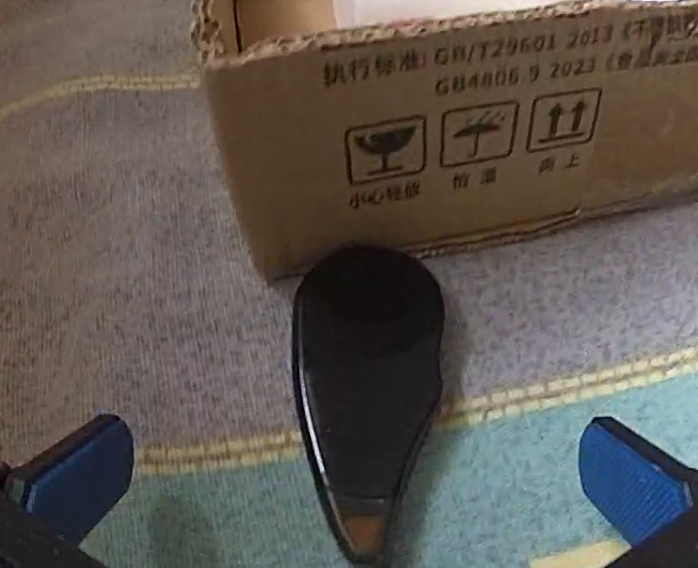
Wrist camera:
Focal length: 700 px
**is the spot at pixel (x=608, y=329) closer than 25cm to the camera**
yes

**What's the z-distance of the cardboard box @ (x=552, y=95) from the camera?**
16.8cm

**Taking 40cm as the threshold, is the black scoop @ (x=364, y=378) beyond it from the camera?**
no

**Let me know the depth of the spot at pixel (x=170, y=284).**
20.2cm

